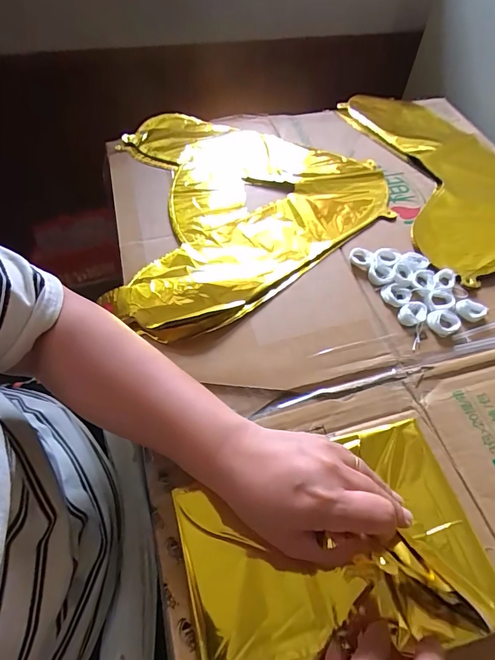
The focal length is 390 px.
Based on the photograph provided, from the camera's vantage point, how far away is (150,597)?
42.0 centimetres

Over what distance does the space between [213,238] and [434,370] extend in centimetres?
28.0

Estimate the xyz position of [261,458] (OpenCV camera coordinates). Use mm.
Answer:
(9, 86, 265)

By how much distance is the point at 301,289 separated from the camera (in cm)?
43.8

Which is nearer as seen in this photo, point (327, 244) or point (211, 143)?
point (327, 244)

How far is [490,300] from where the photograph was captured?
0.443 metres

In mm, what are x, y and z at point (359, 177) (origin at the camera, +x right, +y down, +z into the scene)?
(154, -210, 543)

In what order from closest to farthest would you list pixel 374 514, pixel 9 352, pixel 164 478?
pixel 374 514, pixel 9 352, pixel 164 478

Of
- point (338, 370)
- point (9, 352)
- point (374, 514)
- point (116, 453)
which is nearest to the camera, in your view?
point (374, 514)

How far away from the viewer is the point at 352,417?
35.2cm

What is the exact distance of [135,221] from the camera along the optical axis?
493 mm

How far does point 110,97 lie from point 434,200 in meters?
0.845

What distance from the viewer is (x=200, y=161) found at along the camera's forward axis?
0.562 meters

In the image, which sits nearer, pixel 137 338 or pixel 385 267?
pixel 137 338

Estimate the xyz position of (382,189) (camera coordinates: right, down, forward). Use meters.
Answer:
(0.183, -0.190, 0.535)

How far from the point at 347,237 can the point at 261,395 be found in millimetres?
238

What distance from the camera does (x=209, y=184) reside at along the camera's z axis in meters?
0.546

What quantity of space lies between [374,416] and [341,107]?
58.2cm

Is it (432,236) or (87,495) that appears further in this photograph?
(432,236)

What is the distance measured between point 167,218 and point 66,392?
0.845 ft

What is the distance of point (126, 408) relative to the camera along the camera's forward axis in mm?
307

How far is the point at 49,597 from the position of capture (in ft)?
1.052

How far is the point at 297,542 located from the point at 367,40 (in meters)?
1.341
